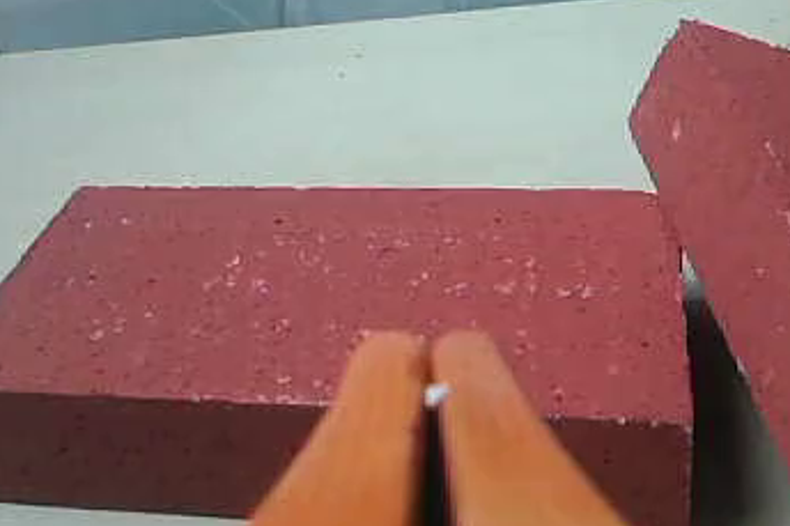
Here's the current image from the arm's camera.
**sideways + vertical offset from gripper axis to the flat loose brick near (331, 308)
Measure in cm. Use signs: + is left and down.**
(2.9, 11.4)

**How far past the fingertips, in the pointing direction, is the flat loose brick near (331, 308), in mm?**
221

